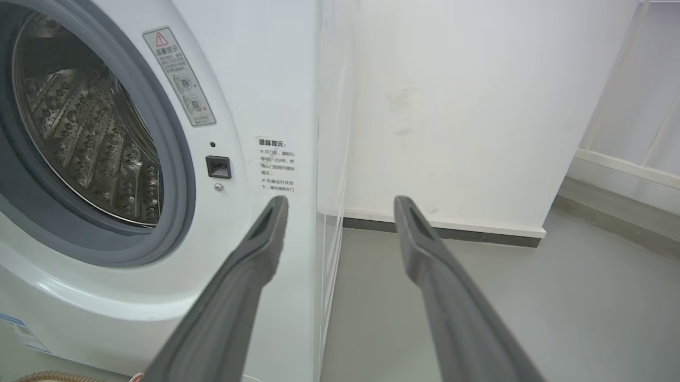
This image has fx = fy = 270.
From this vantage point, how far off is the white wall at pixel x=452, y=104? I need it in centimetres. Approximately 76.9 cm.
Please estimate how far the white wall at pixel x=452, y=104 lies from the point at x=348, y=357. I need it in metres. Around 0.710 m.
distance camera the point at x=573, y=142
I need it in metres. Close to 0.778 m.
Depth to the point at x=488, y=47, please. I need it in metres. It's about 0.694 m away.
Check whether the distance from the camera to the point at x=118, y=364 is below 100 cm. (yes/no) yes
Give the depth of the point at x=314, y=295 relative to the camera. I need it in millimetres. Its depth is about 310 mm.
